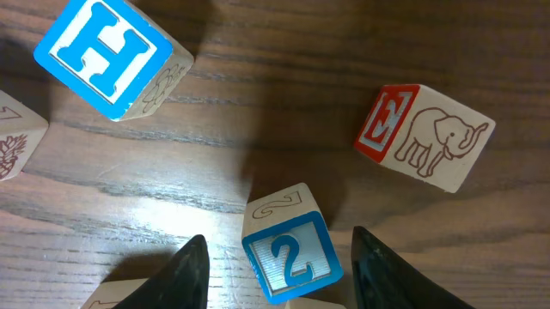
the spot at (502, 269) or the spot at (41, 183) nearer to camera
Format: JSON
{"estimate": "spot at (41, 183)"}
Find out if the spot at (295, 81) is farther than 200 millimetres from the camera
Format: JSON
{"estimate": false}
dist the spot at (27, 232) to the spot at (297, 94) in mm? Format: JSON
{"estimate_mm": 133}
